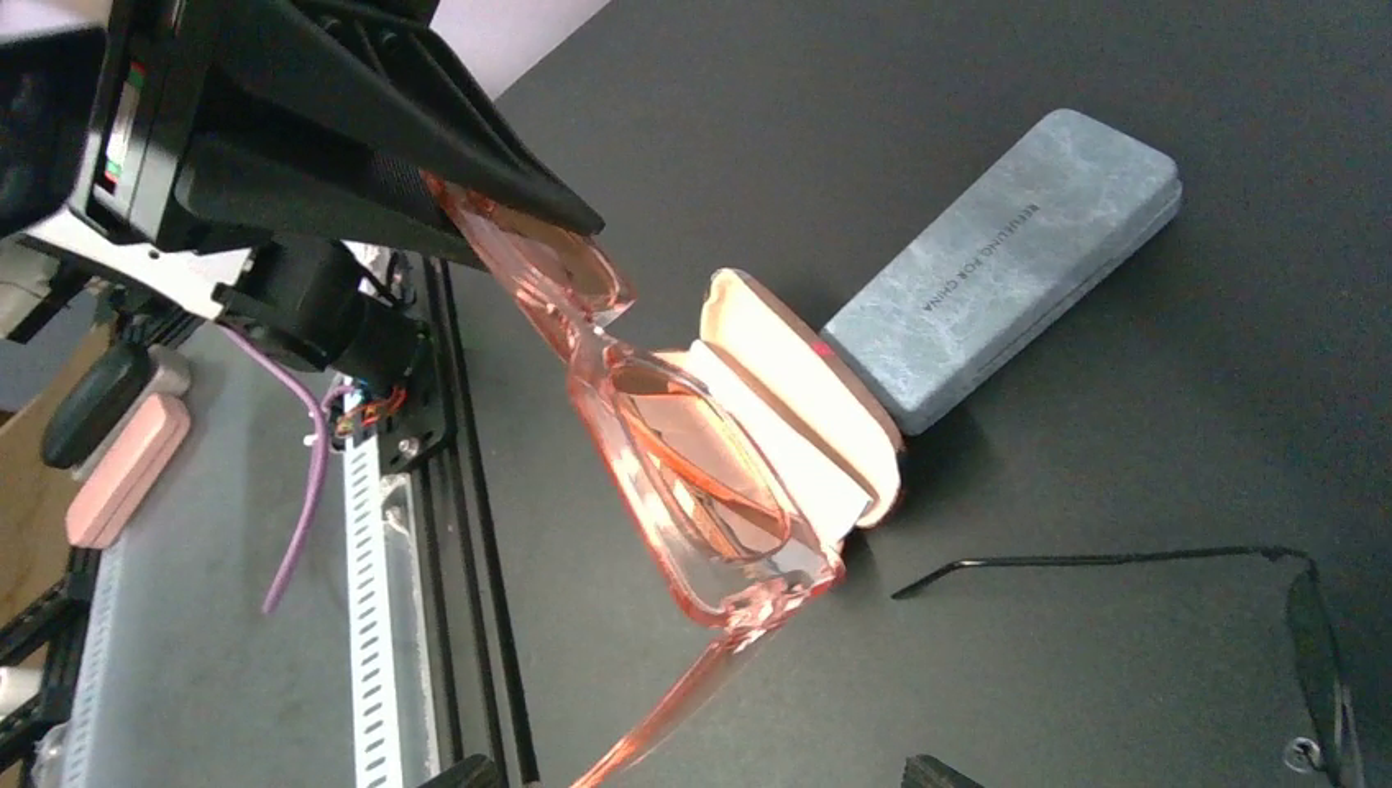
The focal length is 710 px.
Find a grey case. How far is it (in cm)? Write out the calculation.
Position in the image: (1066, 206)
Edges: (866, 381), (1138, 141)
Size in pixels = sqrt((1138 - 866)^2 + (381 - 141)^2) = 363 px
Physical size ≈ 15.4 cm
Depth = focal length * physical size / size in pixels = 710 * 15.4 / 363 = 30.1 cm
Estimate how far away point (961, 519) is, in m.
0.314
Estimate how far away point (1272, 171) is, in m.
0.301
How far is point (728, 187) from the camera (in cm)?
46.8
